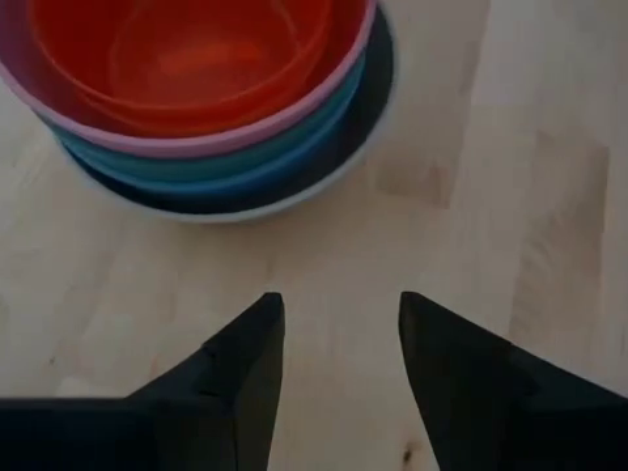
The pink bowl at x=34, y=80 lies ahead of the gripper tips, along the gripper axis, by 8.4 centimetres.
Getting the TCP in line with the pink bowl takes 12.0 centimetres left and 5.8 centimetres up.
